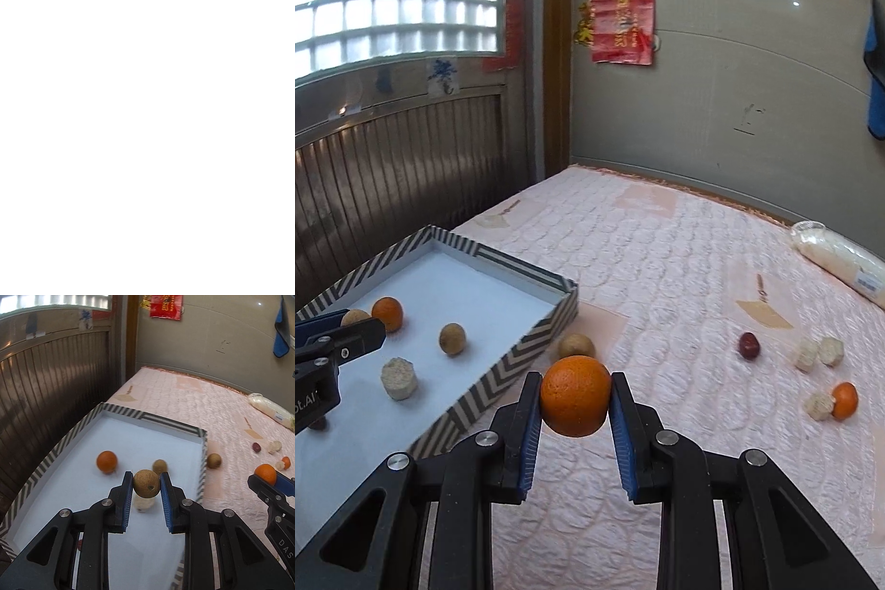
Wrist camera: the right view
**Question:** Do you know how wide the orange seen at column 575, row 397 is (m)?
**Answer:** Around 0.026 m, I'd say.

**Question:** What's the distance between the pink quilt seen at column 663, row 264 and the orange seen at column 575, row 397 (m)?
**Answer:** Estimated: 0.275 m.

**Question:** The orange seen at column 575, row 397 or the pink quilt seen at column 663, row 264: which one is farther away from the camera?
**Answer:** That's the pink quilt.

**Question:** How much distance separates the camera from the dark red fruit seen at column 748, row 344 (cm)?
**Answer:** The dark red fruit seen at column 748, row 344 sits about 22.9 cm away.

